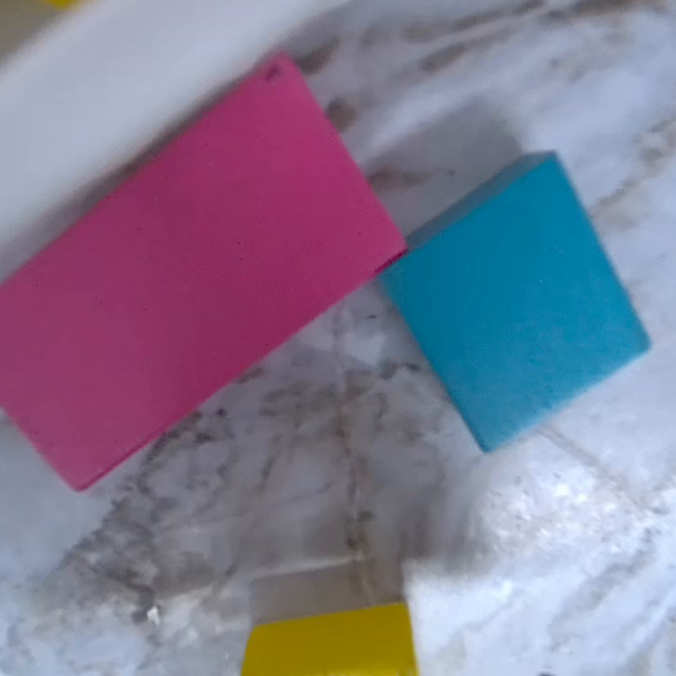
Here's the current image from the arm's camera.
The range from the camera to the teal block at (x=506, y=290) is 8.5 centimeters.
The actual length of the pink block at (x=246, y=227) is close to 5.7 centimeters.
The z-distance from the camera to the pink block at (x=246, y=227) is 8.2 centimeters.
